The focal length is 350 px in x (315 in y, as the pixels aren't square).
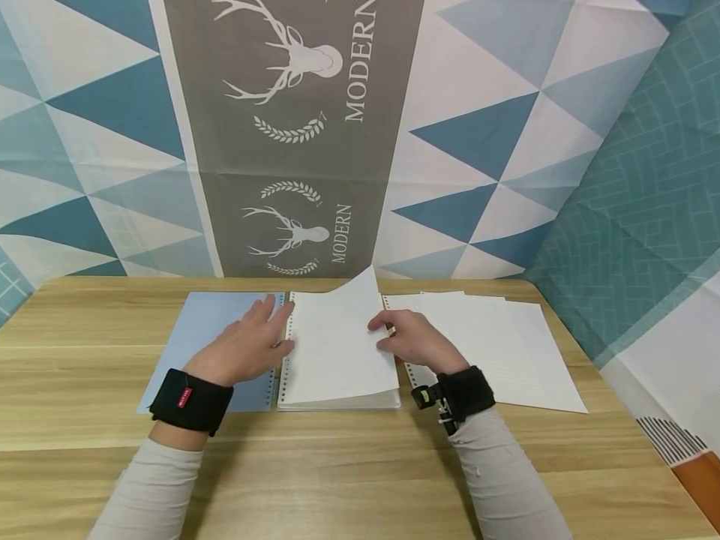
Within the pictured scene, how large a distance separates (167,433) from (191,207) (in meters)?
0.398

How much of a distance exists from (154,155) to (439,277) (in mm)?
581

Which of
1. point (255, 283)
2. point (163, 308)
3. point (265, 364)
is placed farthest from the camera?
point (255, 283)

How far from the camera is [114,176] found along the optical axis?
52.9 centimetres

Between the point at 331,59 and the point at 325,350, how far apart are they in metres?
0.452

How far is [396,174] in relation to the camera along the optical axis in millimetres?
568

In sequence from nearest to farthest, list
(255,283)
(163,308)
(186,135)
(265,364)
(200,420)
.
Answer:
1. (200,420)
2. (265,364)
3. (186,135)
4. (163,308)
5. (255,283)

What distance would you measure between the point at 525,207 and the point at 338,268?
374mm

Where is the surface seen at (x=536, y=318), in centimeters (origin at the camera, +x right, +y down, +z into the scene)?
(34.6, 10.5, 69.7)

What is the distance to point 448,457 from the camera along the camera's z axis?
468 mm

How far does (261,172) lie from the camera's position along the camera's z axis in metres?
0.545

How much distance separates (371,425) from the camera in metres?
0.490

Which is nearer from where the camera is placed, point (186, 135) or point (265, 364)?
point (265, 364)

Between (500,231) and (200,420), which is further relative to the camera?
(500,231)

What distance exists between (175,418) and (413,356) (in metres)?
0.270

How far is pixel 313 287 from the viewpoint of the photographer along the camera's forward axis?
702 mm

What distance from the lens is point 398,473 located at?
44.1cm

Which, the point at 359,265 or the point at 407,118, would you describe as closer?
the point at 407,118

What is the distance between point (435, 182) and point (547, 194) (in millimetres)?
212

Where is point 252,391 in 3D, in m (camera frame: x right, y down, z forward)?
(-0.158, 0.199, 0.509)

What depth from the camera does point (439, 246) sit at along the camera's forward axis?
692mm

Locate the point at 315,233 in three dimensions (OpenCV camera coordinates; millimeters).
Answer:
(-82, -75, 643)

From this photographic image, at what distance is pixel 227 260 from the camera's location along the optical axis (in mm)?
675
